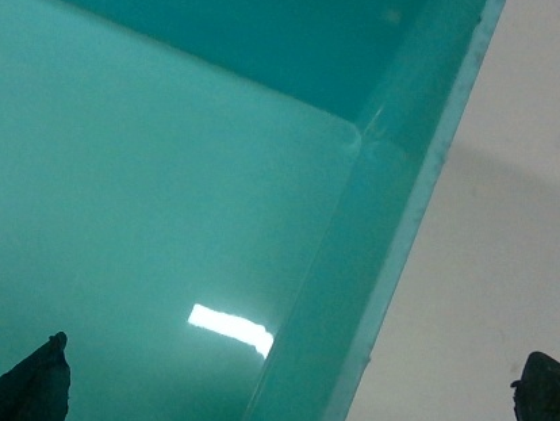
- Is the spot at (528, 318) nearer than 460 millimetres to the camera or not?
- yep
- Please compare the spot at (85, 379) and the spot at (112, 41) and say which is nearer to the camera.
- the spot at (85, 379)
- the depth at the spot at (208, 333)?
- approximately 184 millimetres
